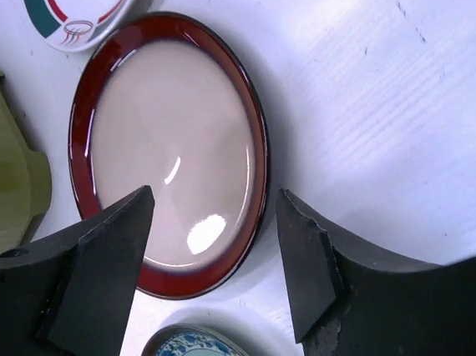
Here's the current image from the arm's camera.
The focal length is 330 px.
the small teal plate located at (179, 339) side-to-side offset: 30 millimetres left
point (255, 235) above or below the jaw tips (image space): below
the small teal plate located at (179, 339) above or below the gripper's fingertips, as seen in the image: below
